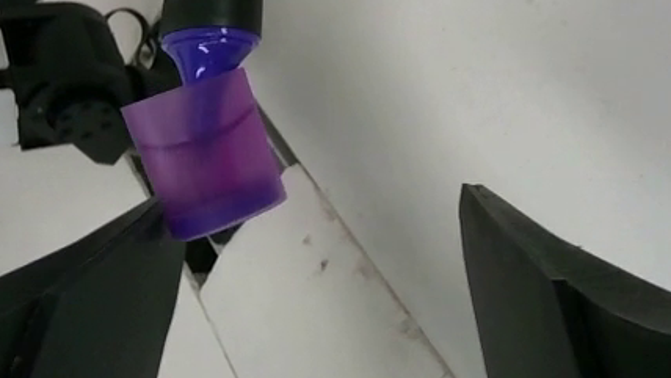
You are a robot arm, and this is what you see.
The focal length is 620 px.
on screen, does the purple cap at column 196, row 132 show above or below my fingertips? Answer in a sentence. In the shot, the purple cap at column 196, row 132 is above the fingertips.
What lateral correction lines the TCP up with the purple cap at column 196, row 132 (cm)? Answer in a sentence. Centering the tool tip on the purple cap at column 196, row 132 calls for a sideways translation of 2.5cm left.
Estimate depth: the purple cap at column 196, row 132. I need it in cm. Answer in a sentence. The z-distance from the camera to the purple cap at column 196, row 132 is 12.7cm.
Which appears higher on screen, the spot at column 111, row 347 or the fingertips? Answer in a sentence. In the shot, the fingertips appear higher than the spot at column 111, row 347.
